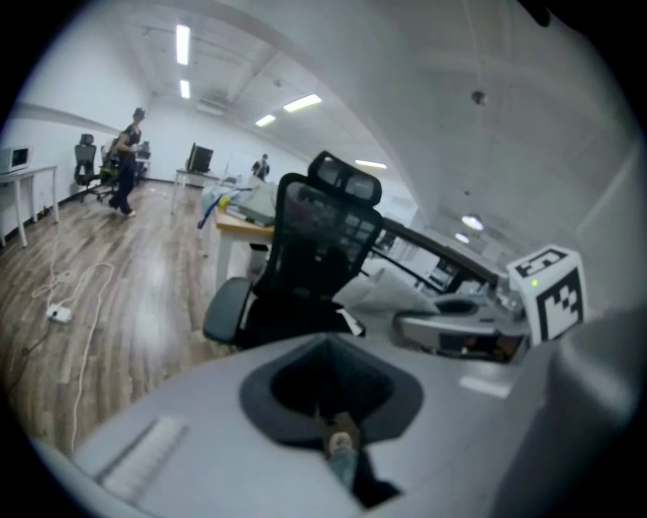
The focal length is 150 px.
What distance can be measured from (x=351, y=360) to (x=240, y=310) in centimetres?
34.5

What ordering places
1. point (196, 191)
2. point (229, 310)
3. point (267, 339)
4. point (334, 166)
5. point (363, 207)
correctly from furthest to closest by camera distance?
point (196, 191) > point (363, 207) > point (334, 166) > point (267, 339) > point (229, 310)

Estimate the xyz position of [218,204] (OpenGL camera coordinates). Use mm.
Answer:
(-494, 255, -610)

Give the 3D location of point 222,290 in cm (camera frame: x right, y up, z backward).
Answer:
(-27.3, -8.6, -36.2)

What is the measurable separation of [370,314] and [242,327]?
0.50 m

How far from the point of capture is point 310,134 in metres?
4.02

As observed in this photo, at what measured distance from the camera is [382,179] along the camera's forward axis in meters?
4.88

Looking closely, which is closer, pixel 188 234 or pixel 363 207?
pixel 363 207

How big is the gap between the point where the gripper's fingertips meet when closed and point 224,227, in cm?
53.4

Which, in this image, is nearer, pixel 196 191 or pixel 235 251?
pixel 235 251

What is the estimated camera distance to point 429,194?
11.645 ft

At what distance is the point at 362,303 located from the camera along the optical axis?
16.2 cm

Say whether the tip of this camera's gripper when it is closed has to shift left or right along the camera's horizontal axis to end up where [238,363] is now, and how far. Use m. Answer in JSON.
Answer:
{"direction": "left", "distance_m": 0.049}

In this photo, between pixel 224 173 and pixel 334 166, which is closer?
pixel 334 166

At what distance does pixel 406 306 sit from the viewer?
14.9 cm

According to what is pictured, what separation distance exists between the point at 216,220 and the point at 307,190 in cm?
36.9

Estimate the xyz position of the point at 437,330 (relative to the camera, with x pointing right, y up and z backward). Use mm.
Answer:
(107, -68, -116)

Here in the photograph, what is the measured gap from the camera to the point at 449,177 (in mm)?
2933

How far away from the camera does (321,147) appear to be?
4665 millimetres

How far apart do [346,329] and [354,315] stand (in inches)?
23.06

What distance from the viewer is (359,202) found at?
67.0cm

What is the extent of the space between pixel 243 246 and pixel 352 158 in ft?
15.97

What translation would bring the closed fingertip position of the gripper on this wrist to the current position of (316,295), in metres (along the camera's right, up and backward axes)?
(-0.042, -0.122, -0.597)

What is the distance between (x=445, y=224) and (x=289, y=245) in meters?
6.34

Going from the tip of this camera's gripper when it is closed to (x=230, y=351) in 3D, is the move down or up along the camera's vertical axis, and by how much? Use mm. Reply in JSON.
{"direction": "down", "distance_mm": 499}

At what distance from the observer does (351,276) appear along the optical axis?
0.73 metres

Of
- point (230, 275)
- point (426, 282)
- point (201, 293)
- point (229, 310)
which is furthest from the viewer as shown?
point (230, 275)
